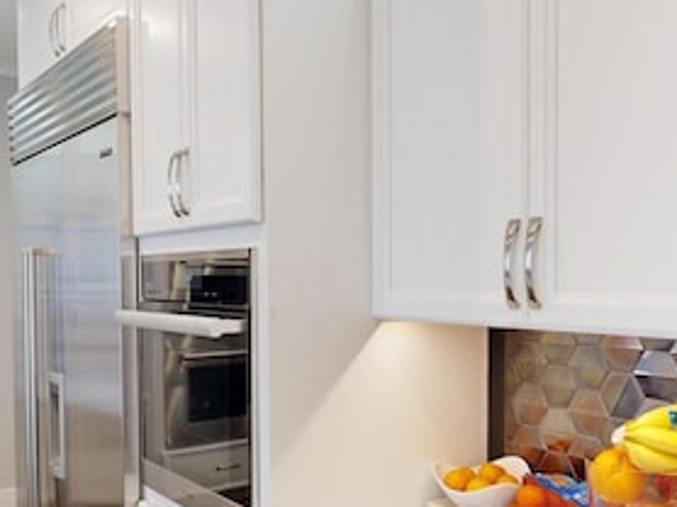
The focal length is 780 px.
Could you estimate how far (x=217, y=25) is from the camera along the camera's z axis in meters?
1.63

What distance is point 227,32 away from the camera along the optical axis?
1.60m

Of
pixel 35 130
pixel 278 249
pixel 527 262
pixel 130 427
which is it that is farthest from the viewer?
pixel 35 130

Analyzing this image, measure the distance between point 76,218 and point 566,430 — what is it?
4.71 ft

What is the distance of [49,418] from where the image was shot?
2456 millimetres

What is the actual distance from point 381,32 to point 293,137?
29cm

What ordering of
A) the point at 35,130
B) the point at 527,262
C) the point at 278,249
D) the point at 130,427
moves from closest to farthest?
1. the point at 527,262
2. the point at 278,249
3. the point at 130,427
4. the point at 35,130

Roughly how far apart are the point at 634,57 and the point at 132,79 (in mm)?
1307

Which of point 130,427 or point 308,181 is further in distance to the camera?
point 130,427

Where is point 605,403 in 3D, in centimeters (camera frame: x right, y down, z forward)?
(56, 31, 156)

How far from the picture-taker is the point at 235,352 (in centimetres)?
160

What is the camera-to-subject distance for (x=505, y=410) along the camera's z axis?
1.78m

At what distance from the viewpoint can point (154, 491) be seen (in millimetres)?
1944

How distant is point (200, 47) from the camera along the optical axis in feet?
5.58

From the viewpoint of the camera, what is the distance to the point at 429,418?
1.71 m

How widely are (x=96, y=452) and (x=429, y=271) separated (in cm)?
117

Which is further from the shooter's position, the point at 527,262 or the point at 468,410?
the point at 468,410

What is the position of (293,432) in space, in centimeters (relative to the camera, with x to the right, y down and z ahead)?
(-8, 35, 152)

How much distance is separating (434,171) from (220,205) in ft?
1.48

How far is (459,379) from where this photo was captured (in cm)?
176

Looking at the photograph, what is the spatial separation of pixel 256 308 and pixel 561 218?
625mm

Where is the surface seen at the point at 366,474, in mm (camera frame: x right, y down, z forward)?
(63, 464, 1608)

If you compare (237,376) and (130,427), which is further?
(130,427)
